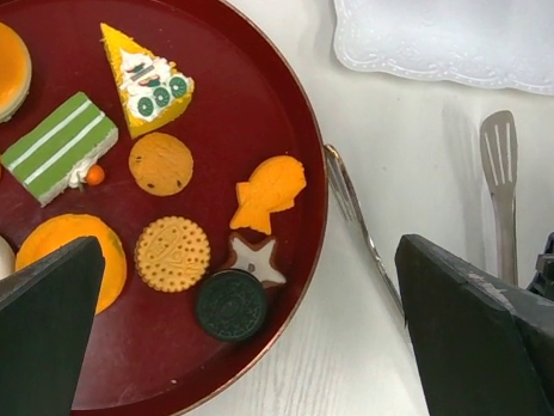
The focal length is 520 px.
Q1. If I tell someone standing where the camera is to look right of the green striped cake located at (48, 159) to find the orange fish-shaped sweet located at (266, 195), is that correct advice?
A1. yes

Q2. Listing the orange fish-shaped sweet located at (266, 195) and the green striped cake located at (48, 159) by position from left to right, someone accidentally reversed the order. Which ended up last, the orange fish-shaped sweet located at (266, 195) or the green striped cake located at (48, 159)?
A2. the green striped cake

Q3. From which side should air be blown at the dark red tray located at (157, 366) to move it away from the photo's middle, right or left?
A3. right

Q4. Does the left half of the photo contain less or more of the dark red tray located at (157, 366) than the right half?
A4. more

